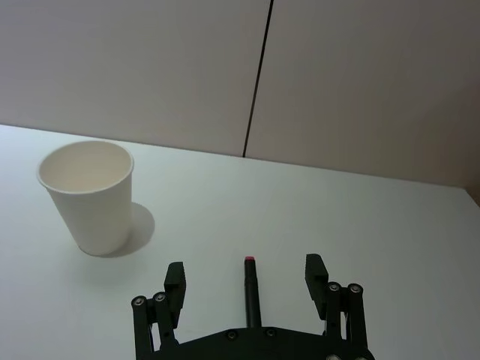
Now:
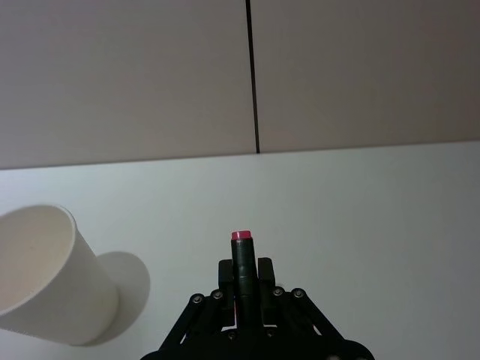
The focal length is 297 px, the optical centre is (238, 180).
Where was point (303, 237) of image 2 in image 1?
[270, 215]
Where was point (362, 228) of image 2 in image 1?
[311, 216]
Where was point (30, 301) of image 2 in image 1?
[104, 191]
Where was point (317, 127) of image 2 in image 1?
[289, 146]
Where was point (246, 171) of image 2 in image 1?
[233, 167]
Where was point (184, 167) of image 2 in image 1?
[185, 157]
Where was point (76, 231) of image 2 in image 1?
[131, 161]
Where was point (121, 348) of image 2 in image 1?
[128, 263]
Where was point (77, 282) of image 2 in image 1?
[123, 196]
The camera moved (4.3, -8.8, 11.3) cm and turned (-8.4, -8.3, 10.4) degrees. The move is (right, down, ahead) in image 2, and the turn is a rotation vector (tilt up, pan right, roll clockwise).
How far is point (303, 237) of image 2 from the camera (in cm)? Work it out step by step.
In image 1: (270, 215)
Lens distortion: small
Without the rotation = (270, 215) rotated by (8.4, 8.3, -10.4) degrees = (316, 161)
Disparity in y = 161 - 237 = -76 px
Pixels from centre = 161 - 180 = -19 px
Depth = (focal length * move down - pixels from centre * move ahead) / disparity = (297 * (-8.8) - (-19) * 11.3) / (-76) = (-2613.6 - (-214.7)) / (-76) = -2398.9 / (-76) = 31.6 cm
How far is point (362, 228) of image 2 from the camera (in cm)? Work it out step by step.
In image 1: (311, 216)
Lens distortion: small
Without the rotation = (311, 216) rotated by (8.4, 8.3, -10.4) degrees = (360, 155)
Disparity in y = 155 - 228 = -73 px
Pixels from centre = 155 - 180 = -25 px
Depth = (focal length * move down - pixels from centre * move ahead) / disparity = (297 * (-8.8) - (-25) * 11.3) / (-73) = (-2613.6 - (-282.5)) / (-73) = -2331.1 / (-73) = 31.9 cm
